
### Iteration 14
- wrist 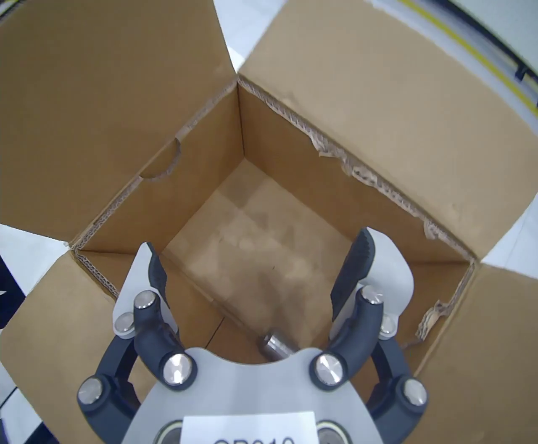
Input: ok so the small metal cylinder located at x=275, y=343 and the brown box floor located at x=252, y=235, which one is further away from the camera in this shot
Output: The brown box floor, it's more distant.
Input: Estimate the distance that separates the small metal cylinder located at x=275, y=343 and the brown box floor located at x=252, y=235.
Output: Around 15.7 cm.
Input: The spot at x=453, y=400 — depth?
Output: About 15.1 cm.
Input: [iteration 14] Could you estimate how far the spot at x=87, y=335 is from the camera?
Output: The camera is 15.1 cm from the spot at x=87, y=335.

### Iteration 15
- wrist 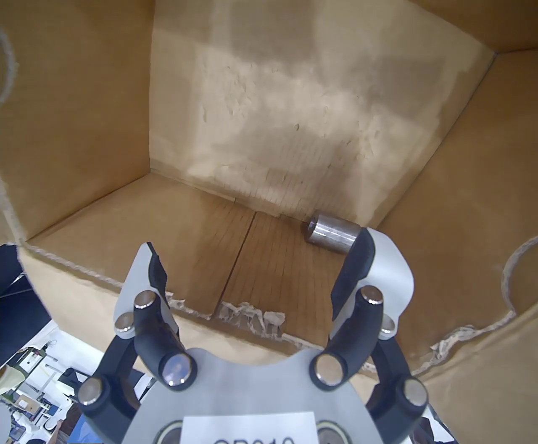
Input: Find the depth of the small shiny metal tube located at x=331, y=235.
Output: 22.8 cm from the camera.
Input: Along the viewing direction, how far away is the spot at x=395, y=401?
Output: It's 6.6 cm away.
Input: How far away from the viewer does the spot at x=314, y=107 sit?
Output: It's roughly 19.3 cm from the lens.
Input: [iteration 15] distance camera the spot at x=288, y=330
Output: Roughly 15.6 cm.
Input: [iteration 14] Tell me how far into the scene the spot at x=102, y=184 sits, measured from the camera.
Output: It's about 17.1 cm away.
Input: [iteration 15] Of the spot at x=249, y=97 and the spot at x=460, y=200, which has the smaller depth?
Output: The spot at x=460, y=200 is the nearer one.
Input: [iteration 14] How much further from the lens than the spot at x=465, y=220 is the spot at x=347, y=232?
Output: It's 14.2 cm deeper.
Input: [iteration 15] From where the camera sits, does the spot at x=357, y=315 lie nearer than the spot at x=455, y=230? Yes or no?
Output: Yes
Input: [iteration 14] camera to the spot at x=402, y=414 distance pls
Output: Estimated at 6.4 cm.
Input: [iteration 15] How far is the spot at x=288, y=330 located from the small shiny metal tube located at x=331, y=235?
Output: Close to 11.5 cm.
